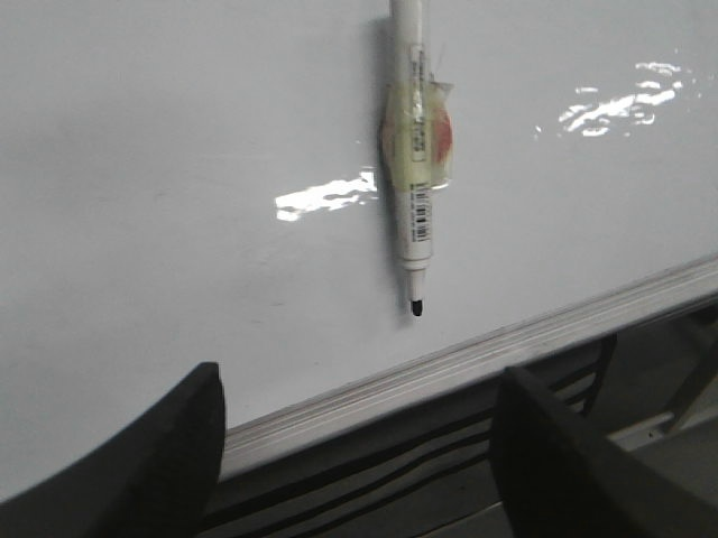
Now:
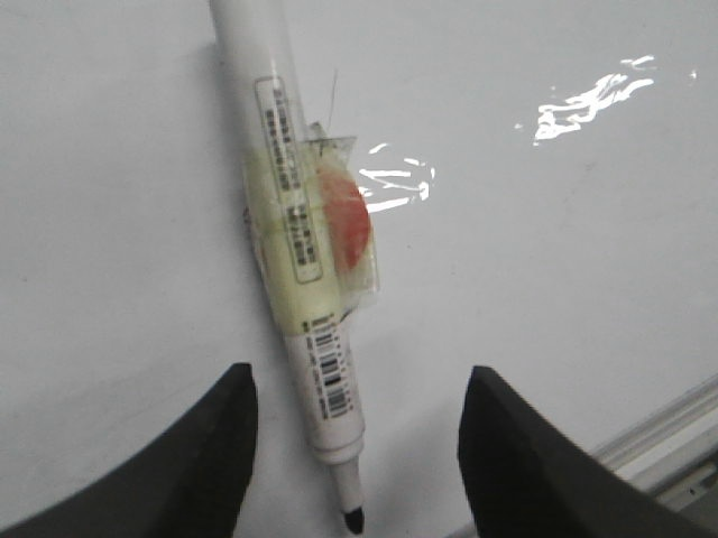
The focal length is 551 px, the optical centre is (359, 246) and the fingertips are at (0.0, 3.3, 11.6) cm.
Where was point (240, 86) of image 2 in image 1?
[401, 47]
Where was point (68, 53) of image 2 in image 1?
[293, 14]
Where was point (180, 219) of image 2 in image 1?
[341, 121]
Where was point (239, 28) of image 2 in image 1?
[406, 14]
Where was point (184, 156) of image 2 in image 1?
[349, 84]
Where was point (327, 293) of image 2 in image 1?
[426, 169]
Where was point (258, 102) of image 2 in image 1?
[409, 56]
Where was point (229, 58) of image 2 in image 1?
[397, 30]
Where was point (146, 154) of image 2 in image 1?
[328, 80]
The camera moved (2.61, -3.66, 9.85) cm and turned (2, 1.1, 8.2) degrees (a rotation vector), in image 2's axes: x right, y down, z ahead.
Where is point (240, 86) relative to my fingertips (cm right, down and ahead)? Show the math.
Same point in image 1: (401, 47)
Lens distortion: small
Corrected for the turn = (401, 47) rotated by (-2, -1.1, -8.2) degrees = (363, 65)
Disparity in x = 363 - 240 = 123 px
Pixels from centre = 363 - 359 = 4 px
Depth = (focal length * move right - pixels from centre * move ahead) / disparity = (551 * 2.61 - 4 * 9.85) / 123 = (1438.11 - 39.4) / 123 = 1398.71 / 123 = 11.4 cm
Right of the camera = (x - centre x) * depth / focal length = (240 - 359) * 11.4 / 551 = -2.5 cm
Down from the camera = (y - centre y) * depth / focal length = (86 - 246) * 11.4 / 551 = -3.3 cm
Offset = (right, down, depth) - fingertips = (-2.5, -3.3, 11.4) - (0.0, 3.3, 11.6) = (-2.5, -6.6, -0.2) cm
Is that point where the fingertips would close? no
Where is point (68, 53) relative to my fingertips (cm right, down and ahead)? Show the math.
Same point in image 1: (293, 14)
Lens distortion: small
Corrected for the turn = (293, 14) rotated by (-2, -1.1, -8.2) degrees = (253, 48)
Disparity in x = 253 - 68 = 185 px
Pixels from centre = 253 - 359 = -106 px
Depth = (focal length * move right - pixels from centre * move ahead) / disparity = (551 * 2.61 - (-106) * 9.85) / 185 = (1438.11 - (-1044.1)) / 185 = 2482.21 / 185 = 13.4 cm
Right of the camera = (x - centre x) * depth / focal length = (68 - 359) * 13.4 / 551 = -7.1 cm
Down from the camera = (y - centre y) * depth / focal length = (53 - 246) * 13.4 / 551 = -4.7 cm
Offset = (right, down, depth) - fingertips = (-7.1, -4.7, 13.4) - (0.0, 3.3, 11.6) = (-7.1, -8.0, 1.8) cm
Is that point where the fingertips would close? no
